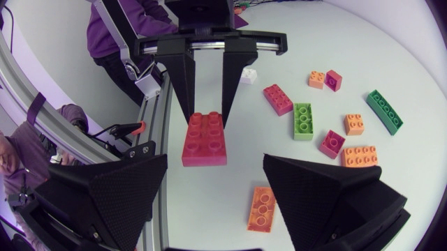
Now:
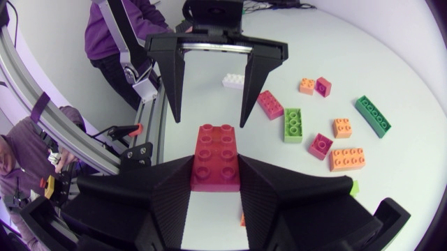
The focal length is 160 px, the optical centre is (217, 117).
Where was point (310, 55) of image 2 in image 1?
[318, 47]
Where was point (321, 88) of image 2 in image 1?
[331, 81]
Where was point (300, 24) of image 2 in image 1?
[306, 16]
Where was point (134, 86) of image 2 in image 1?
[136, 82]
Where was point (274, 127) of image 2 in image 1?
[283, 124]
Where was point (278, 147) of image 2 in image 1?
[287, 145]
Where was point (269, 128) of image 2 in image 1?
[277, 124]
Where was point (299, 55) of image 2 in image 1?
[306, 48]
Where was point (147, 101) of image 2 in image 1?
[150, 98]
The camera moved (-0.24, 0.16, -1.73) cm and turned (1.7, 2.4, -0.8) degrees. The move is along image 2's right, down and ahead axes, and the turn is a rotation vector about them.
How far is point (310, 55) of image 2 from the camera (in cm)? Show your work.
Same point in image 1: (318, 47)
Lens distortion: too large to triangulate
Depth ≈ 38.7 cm
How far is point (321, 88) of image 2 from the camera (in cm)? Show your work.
Same point in image 1: (331, 81)
Lens distortion: too large to triangulate
Depth ≈ 28.2 cm
